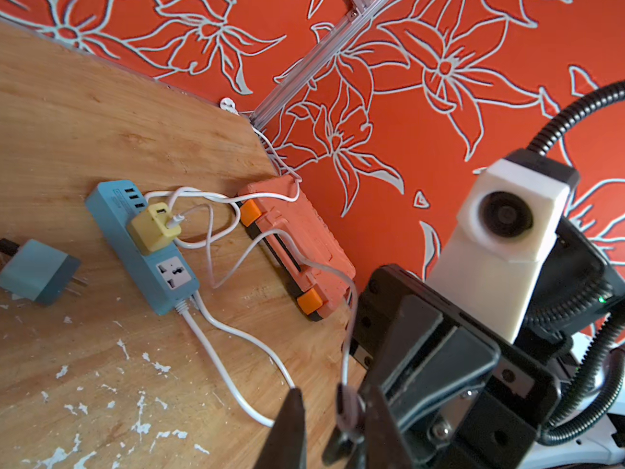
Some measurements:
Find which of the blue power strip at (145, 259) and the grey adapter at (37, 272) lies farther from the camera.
the blue power strip
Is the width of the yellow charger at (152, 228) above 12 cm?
no
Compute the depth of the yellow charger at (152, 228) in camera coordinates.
0.35 m
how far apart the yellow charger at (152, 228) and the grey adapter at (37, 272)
0.10 m
